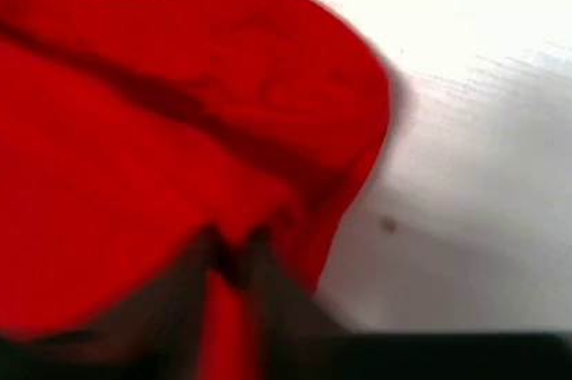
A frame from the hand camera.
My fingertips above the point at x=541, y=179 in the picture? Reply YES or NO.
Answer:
NO.
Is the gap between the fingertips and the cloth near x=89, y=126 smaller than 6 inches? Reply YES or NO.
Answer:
YES.
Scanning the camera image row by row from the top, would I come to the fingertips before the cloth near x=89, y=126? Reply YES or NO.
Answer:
NO.
